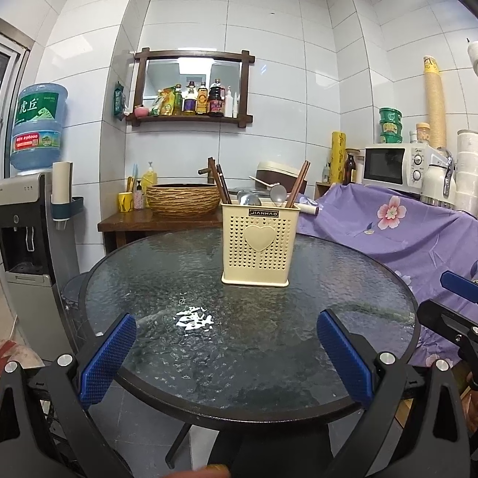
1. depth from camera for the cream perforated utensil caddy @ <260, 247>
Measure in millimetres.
415 millimetres
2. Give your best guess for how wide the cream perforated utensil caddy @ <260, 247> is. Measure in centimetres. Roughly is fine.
13 centimetres
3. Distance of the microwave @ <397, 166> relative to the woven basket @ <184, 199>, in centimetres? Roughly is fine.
105 centimetres
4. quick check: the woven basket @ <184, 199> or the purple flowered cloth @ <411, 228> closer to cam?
the purple flowered cloth
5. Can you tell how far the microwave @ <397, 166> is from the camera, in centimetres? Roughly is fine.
83 centimetres
